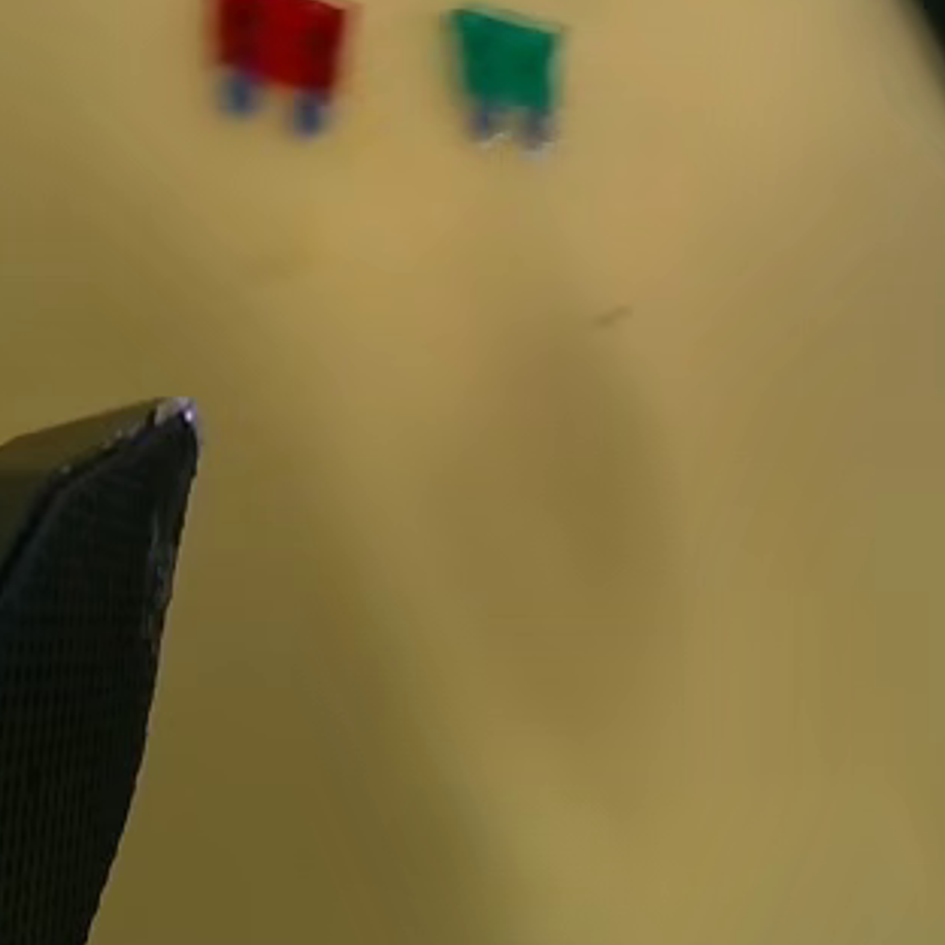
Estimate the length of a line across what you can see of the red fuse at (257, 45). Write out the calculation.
Actual size ≈ 1.8 cm
Edges: (213, 33), (338, 67)
Apparent size = √((338 - 213)² + (67 - 33)²) = 130 px
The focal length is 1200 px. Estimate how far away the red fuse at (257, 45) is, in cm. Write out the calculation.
Depth = focal length · actual size / apparent size = 1200 · 1.8 / 130 = 16.6 cm
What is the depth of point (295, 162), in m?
0.16
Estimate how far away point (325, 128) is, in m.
0.16
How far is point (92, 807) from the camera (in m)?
0.08
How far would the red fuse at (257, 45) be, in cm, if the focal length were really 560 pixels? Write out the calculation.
Depth = focal length · actual size / apparent size = 560 · 1.8 / 130 = 7.8 cm
